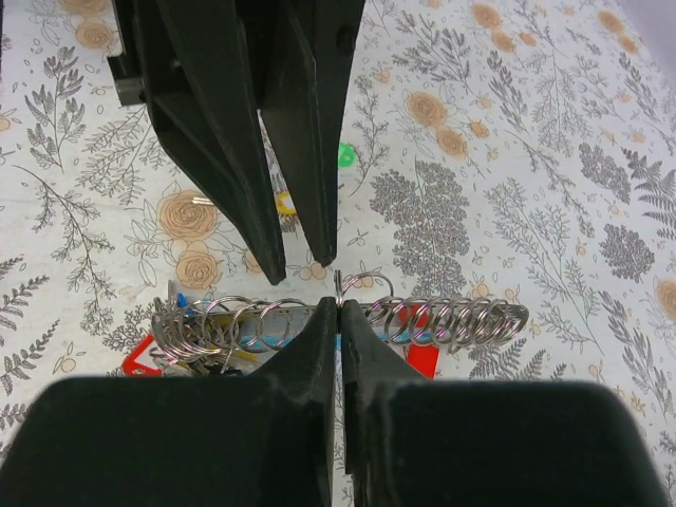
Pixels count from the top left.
The point at (568, 236) is how far from the camera?
(1) 22 in
(2) 15 in
(3) 10 in
(4) 7 in
Answer: (2) 15 in
Measure the point at (645, 335) to the point at (305, 301), straight line.
(1) 12 in
(2) 4 in
(3) 7 in
(4) 2 in
Answer: (1) 12 in
Where along the depth axis is the point at (596, 254), counting from the camera?
(1) 31 in
(2) 15 in
(3) 67 in
Answer: (2) 15 in
For this image, is the camera closer to the point at (130, 299) or not, when compared with the point at (364, 204)?
(1) No
(2) Yes
Answer: (2) Yes
Looking at this photo, is the point at (645, 335) or the point at (134, 439) farther from where the picture was taken?
(1) the point at (645, 335)
(2) the point at (134, 439)
Answer: (1) the point at (645, 335)
What distance separates the point at (305, 301) from the camera?
(1) 11 in
(2) 5 in
Answer: (1) 11 in
I'd like to know the distance between the point at (134, 439) and the point at (364, 204).
(1) 1 in
(2) 3 in
(3) 12 in
(4) 6 in
Answer: (3) 12 in
